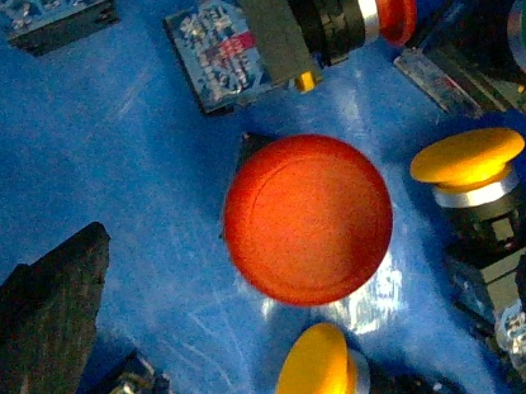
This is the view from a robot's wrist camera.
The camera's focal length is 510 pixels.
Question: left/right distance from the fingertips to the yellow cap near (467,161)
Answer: right 5.6 cm

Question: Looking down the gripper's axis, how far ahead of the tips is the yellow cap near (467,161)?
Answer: about 5.9 cm

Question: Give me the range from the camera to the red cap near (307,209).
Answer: about 11.1 cm

